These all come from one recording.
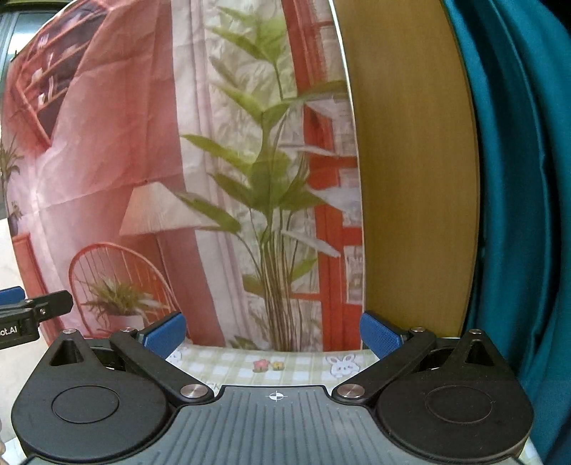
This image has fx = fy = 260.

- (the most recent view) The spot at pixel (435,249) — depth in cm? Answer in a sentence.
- The range from the camera to the spot at pixel (435,249) is 56.9 centimetres.
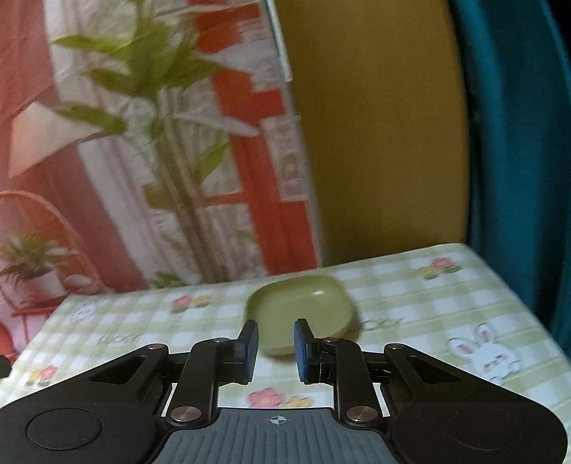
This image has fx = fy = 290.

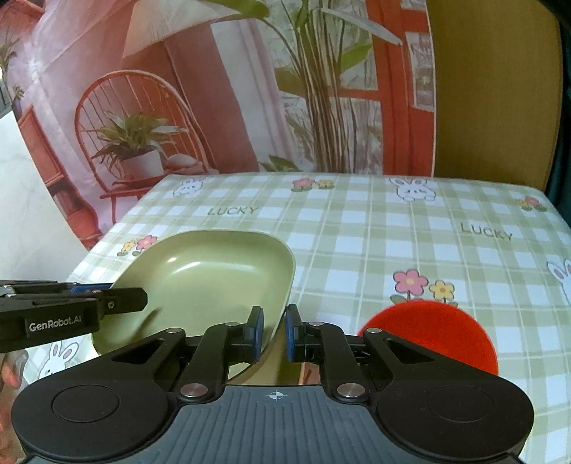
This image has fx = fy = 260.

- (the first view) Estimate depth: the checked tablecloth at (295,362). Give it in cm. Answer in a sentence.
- The photo places the checked tablecloth at (295,362) at a depth of 63.0 centimetres.
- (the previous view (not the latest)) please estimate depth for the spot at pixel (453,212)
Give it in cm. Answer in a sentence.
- From where the picture was taken, the spot at pixel (453,212) is about 51.0 centimetres away.
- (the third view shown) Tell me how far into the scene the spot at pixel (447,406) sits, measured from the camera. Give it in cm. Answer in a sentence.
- The range from the camera to the spot at pixel (447,406) is 4.3 centimetres.
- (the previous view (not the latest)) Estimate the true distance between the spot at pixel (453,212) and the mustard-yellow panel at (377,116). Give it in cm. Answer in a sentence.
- Going straight from the spot at pixel (453,212) to the mustard-yellow panel at (377,116) covers 23.0 centimetres.
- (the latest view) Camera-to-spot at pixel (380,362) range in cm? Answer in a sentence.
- The estimated depth of the spot at pixel (380,362) from the camera is 6.9 centimetres.
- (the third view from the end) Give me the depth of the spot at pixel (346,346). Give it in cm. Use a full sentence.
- The camera's distance to the spot at pixel (346,346) comes out to 67.3 centimetres.
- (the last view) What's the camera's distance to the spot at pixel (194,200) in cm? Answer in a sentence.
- From where the picture was taken, the spot at pixel (194,200) is about 51.9 centimetres away.
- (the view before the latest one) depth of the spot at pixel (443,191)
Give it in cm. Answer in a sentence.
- The camera sees the spot at pixel (443,191) at a depth of 49.9 centimetres.
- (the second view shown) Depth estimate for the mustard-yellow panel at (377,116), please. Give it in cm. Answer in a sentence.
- The depth at the mustard-yellow panel at (377,116) is 46.7 centimetres.
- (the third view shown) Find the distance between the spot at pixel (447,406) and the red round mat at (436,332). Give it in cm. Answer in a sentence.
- A string stretched from the spot at pixel (447,406) to the red round mat at (436,332) would measure 17.8 centimetres.
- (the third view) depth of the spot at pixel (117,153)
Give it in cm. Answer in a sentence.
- Along the camera's viewing axis, the spot at pixel (117,153) is 63.8 centimetres out.
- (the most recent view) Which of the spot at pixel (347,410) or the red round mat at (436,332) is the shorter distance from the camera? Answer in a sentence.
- Weighing the spot at pixel (347,410) against the red round mat at (436,332) for camera distance, the nearer is the spot at pixel (347,410).
